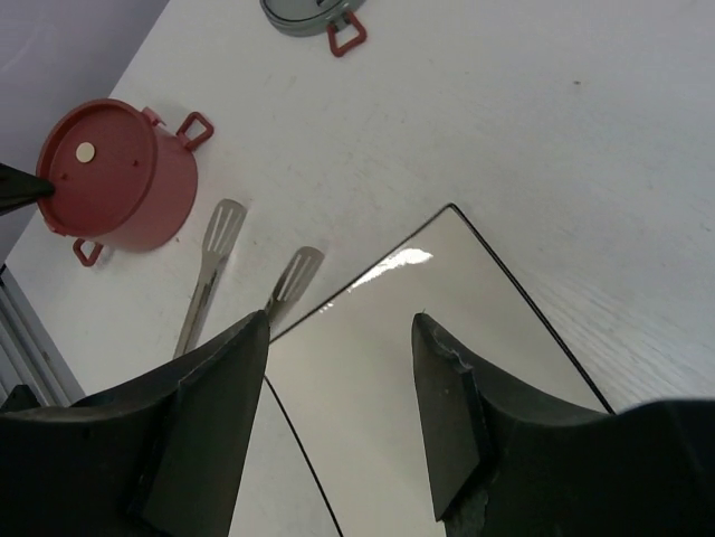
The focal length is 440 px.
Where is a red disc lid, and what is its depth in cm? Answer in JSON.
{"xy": [97, 157], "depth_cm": 44.8}
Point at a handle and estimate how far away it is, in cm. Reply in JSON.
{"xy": [351, 19], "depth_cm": 42.5}
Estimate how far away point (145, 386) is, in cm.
8.4
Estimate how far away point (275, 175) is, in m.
0.439
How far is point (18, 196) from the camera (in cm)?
42.3
